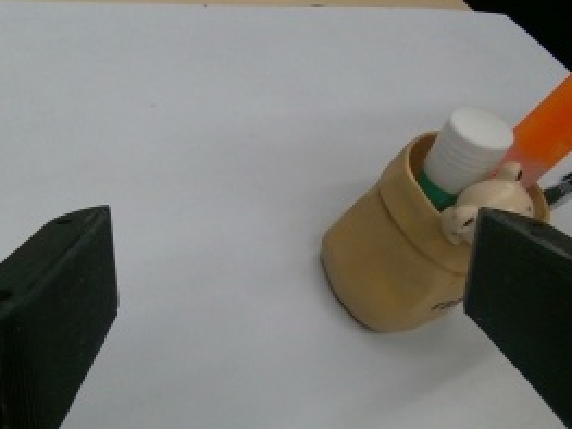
Query: If I'm looking through this camera, how far away is the spot at (29,303)?
Result: 6.5 centimetres.
Query: Is the spot at (120,107) less than 17 centimetres away from where the picture was taken?
Result: Nope.
Query: Depth of the spot at (501,109) from the viewer?
Result: 43.2 centimetres.
